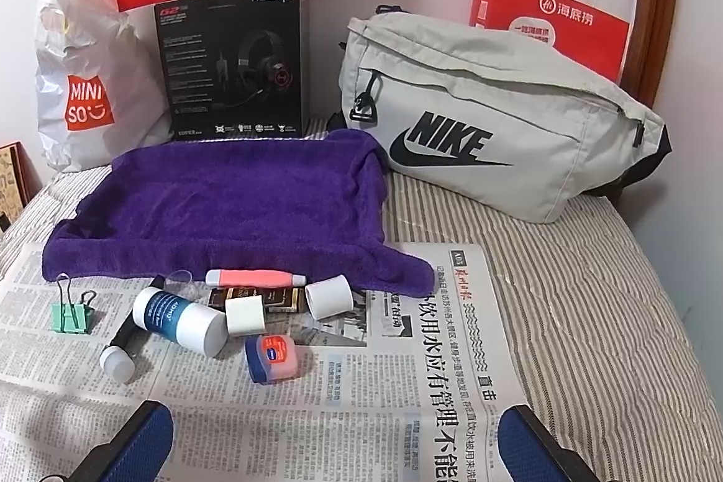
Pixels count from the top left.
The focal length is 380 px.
Does the bottle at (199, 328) have a width below 10 millimetres?
A) Yes B) No
Answer:
B
If the bottle were pushed to the towel at (285, 205), would it move closer to the viewer or farther from the viewer?
A) farther B) closer
Answer:
A
The bottle doesn't move. Which direction in the frame, up or down, does the towel at (285, 205) have to travel to reach it?
A) up B) down
Answer:
B
